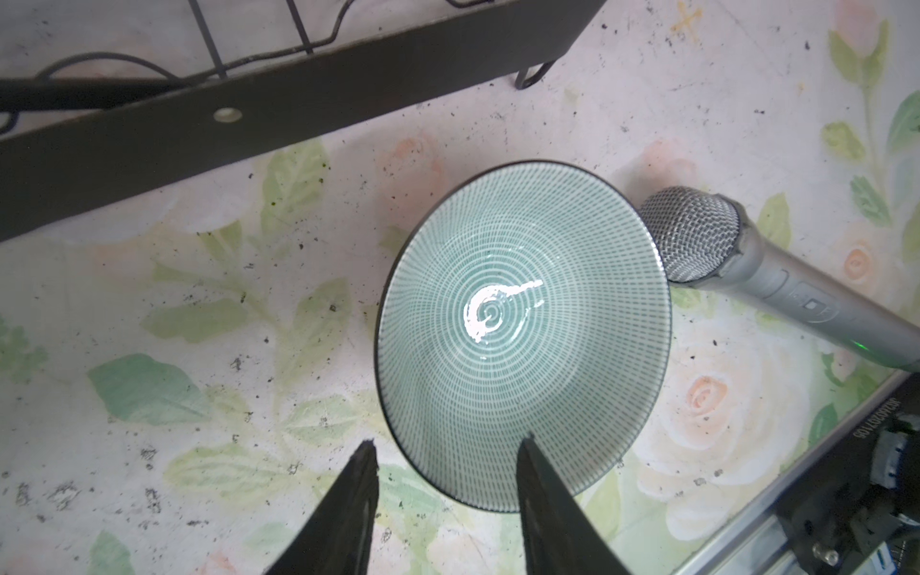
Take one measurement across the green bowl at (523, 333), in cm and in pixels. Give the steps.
True size ≈ 11.2 cm
Opposite edges: (499, 512), (547, 160)
Size in the image = √((547 - 499)² + (512 - 160)²) = 355 px
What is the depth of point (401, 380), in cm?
11.0
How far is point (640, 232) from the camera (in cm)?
12.0
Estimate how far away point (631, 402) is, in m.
0.130
